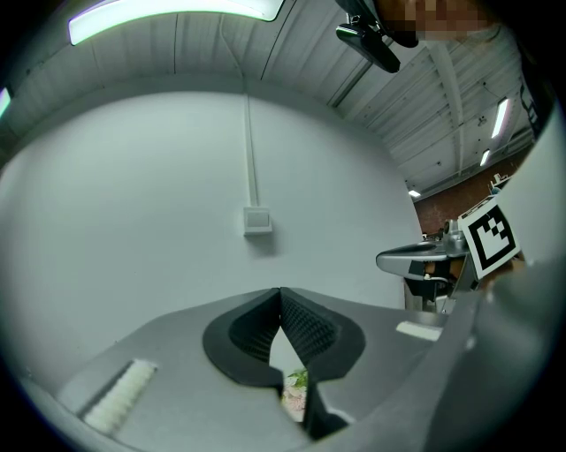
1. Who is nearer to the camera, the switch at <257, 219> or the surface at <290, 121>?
switch at <257, 219>
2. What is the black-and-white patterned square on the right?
It is a printed fiducial marker, like those used for camera tracking.
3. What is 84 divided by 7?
84 divided by 7 is 12.
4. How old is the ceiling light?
Can't tell from the photo.
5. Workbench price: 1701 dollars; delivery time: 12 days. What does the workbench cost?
The workbench costs 1701 dollars.
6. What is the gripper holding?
It doesn't clearly appear to be holding anything, though something pinkish and green is visible between its jaws.
